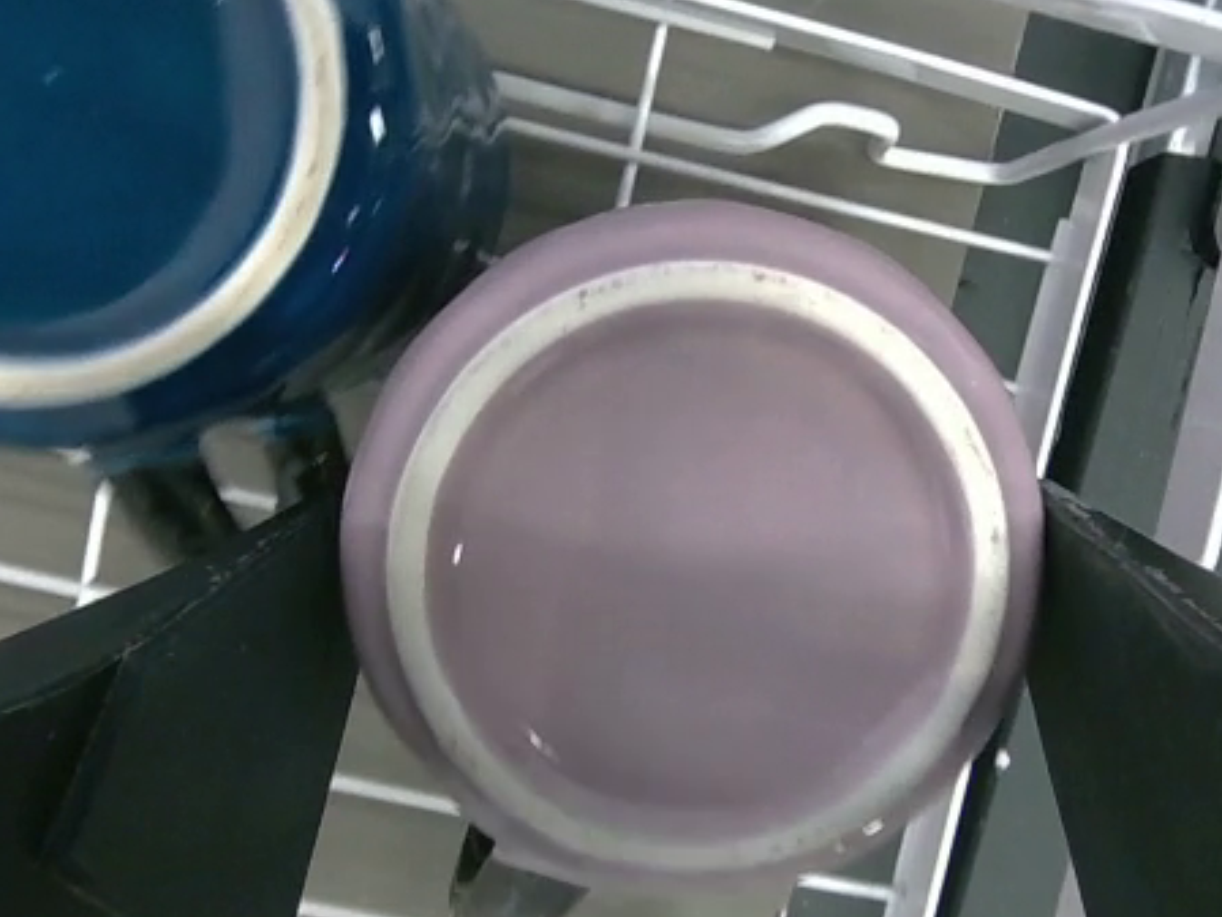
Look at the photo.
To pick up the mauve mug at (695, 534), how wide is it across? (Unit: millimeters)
79

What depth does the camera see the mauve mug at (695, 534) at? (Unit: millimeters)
120

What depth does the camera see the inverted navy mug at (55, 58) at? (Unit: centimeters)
11.3

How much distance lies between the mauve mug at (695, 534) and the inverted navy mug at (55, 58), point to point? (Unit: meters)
0.087

